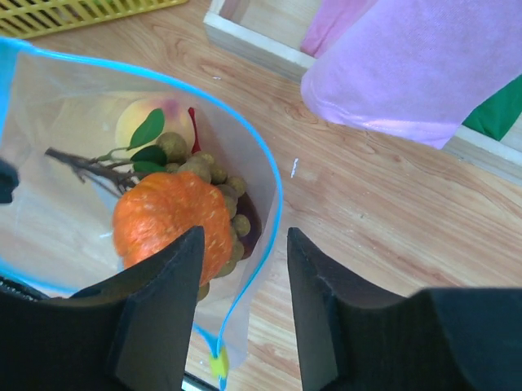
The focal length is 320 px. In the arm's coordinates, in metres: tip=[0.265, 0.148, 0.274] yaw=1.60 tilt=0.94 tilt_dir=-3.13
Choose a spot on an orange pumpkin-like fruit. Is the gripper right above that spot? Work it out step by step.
Orange pumpkin-like fruit: pixel (167, 204)
Going straight down, the gripper lands at: (248, 226)
Gap right in the image ≈ -0.047 m
Gap up in the image ≈ 0.016 m
Image right, in the arm's axes = (cos(yaw), sin(yaw)) = (cos(1.60), sin(1.60)) = (-0.029, 1.000)
Image up, in the arm's axes = (-sin(yaw), cos(yaw)) = (-1.000, -0.029)
Move = gap right × image right + gap up × image up = -0.047 × (-0.029, 1.000) + 0.016 × (-1.000, -0.029) = (-0.015, -0.047) m
Target = tip + move = (0.265, 0.148) + (-0.015, -0.047) = (0.250, 0.101) m
Length of the move = √((-0.015)² + (-0.047)²) = 0.049 m
Lined up (within 0.02 m)? 0.049 ≥ 0.02, so no
